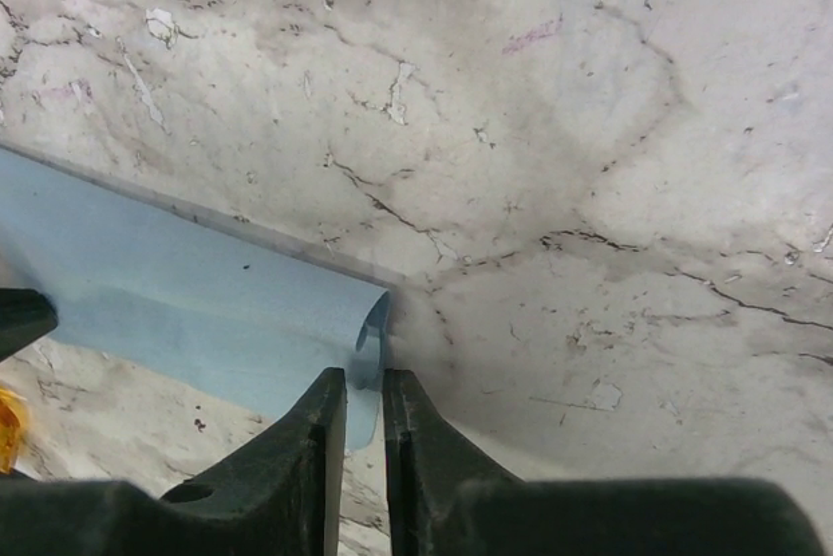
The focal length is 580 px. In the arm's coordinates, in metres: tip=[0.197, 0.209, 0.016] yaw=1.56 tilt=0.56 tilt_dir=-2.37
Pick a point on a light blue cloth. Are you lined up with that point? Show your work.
Light blue cloth: pixel (173, 298)
Spot straight below the gripper: (370, 375)
Offset right in the picture ≈ -0.058 m
Offset up in the picture ≈ 0.012 m
Picture right, in the arm's axes = (cos(yaw), sin(yaw)) = (cos(1.56), sin(1.56)) = (0.011, 1.000)
Picture up, in the arm's axes = (-sin(yaw), cos(yaw)) = (-1.000, 0.011)
Move = offset right × picture right + offset up × picture up = -0.058 × (0.011, 1.000) + 0.012 × (-1.000, 0.011) = (-0.013, -0.058) m
New position = tip + move = (0.197, 0.209) + (-0.013, -0.058) = (0.184, 0.151) m
Length of the move = √((-0.013)² + (-0.058)²) = 0.059 m
Lined up (within 0.02 m)? 0.059 ≥ 0.02, so no
